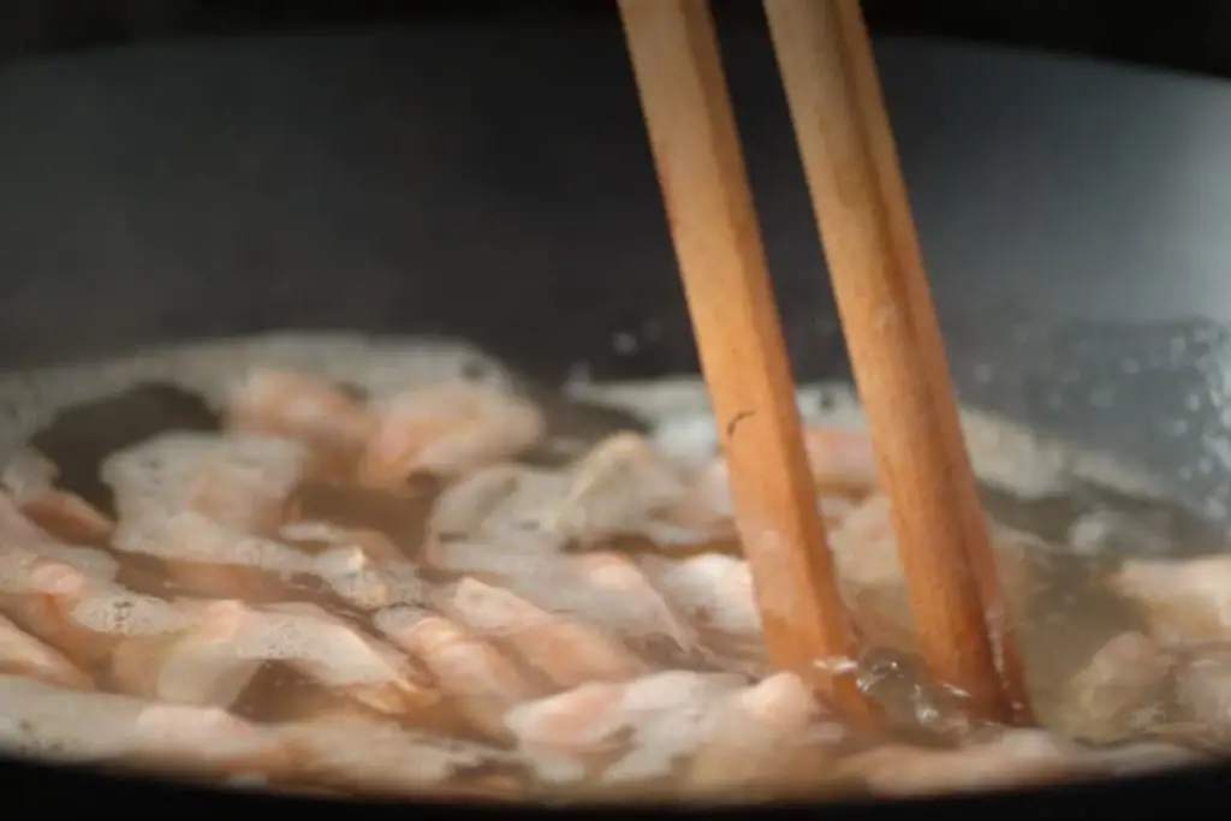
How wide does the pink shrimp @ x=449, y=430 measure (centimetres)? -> 1.1
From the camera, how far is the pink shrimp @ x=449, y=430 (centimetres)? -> 27.4
